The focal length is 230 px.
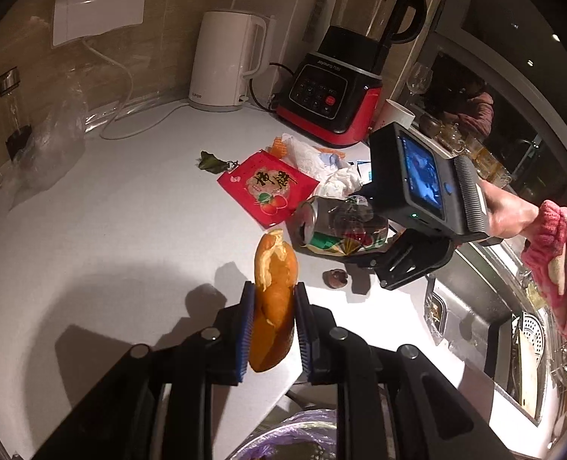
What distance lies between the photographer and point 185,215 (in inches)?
10.42

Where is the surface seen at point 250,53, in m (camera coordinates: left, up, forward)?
(0.066, 0.382, 0.390)

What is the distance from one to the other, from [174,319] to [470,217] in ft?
0.910

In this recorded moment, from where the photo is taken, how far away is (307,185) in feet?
0.990

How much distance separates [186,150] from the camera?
1.148 ft

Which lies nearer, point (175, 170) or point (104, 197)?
point (104, 197)

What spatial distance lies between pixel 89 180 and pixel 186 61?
40.2 cm

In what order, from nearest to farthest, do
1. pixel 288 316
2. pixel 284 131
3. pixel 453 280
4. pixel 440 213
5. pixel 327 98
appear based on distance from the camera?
1. pixel 288 316
2. pixel 440 213
3. pixel 327 98
4. pixel 284 131
5. pixel 453 280

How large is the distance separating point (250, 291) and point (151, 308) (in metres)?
0.140

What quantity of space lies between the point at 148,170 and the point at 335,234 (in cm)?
28.1

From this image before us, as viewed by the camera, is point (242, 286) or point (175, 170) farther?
point (175, 170)

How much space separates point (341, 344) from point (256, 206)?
0.796ft

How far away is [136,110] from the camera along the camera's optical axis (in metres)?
0.410

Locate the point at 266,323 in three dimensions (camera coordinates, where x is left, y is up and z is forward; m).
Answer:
(0.008, -0.043, 0.101)

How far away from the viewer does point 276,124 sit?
19.52 inches

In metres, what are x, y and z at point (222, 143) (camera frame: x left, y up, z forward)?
(0.109, 0.156, 0.387)

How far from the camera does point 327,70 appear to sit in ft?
1.291

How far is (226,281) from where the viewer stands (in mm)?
225

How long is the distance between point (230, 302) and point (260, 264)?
0.369 ft

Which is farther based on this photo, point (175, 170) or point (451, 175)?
point (175, 170)

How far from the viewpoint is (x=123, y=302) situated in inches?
6.95

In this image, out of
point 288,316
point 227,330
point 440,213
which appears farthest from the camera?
point 440,213

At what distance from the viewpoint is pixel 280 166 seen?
12.82 inches
